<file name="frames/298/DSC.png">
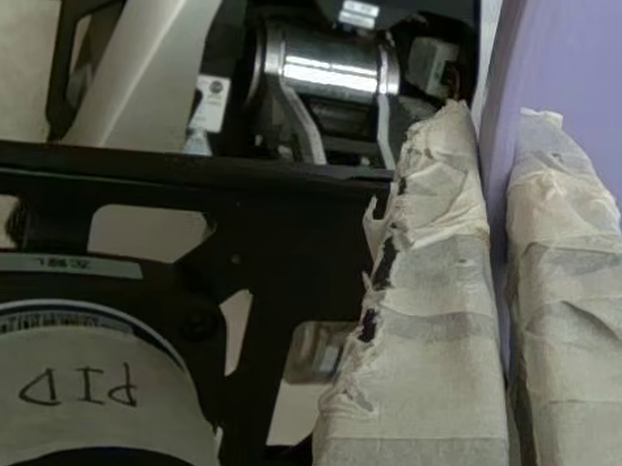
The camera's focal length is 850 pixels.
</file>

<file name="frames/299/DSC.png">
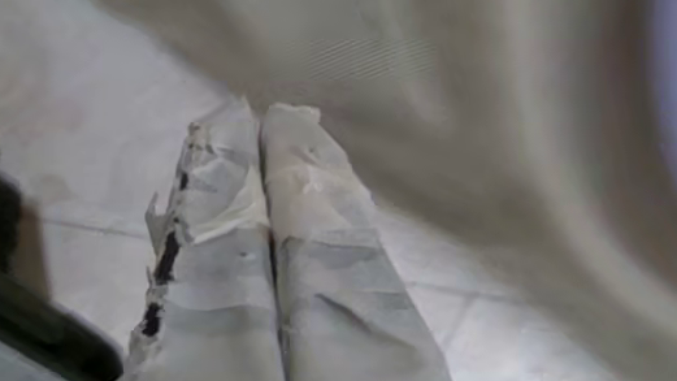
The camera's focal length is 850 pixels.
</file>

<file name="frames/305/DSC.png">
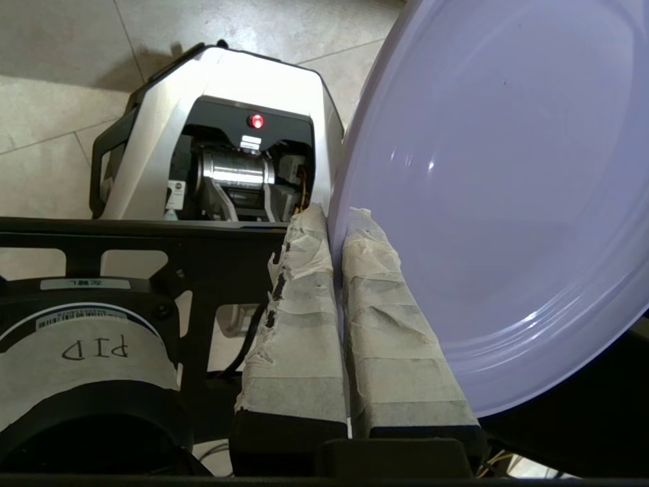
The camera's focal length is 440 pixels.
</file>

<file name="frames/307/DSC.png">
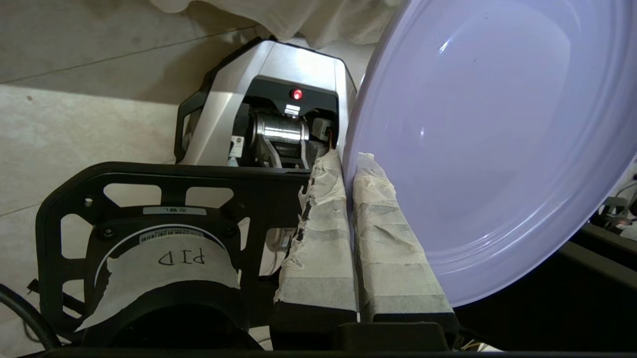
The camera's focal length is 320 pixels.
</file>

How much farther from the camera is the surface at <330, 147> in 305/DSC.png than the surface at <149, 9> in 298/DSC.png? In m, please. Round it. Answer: 0.16
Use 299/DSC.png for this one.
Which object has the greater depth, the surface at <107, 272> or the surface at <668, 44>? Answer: surface at <107, 272>
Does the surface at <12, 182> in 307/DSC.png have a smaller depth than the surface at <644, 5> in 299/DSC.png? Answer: No.
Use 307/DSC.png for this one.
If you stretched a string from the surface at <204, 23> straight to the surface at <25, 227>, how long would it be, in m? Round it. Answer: 0.80
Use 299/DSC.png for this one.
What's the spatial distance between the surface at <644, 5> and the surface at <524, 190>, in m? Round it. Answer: 0.04
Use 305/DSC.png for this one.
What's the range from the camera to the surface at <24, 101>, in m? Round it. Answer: 0.87
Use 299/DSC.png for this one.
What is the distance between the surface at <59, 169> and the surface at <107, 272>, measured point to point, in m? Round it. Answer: 0.11
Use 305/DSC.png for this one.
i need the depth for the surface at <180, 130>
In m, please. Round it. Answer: 0.82
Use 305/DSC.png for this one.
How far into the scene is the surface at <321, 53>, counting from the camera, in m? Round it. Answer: 1.14
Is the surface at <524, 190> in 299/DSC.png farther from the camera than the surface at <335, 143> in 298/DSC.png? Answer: No.
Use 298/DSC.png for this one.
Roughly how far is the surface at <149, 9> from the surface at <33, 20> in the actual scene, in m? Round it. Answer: 0.26
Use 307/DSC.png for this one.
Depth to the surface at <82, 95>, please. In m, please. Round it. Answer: 0.87
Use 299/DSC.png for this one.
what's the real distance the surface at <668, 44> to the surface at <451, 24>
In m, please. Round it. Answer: 0.04
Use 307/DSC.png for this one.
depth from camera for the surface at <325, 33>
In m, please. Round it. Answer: 0.83
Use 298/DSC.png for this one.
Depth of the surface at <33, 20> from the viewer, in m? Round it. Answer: 1.03
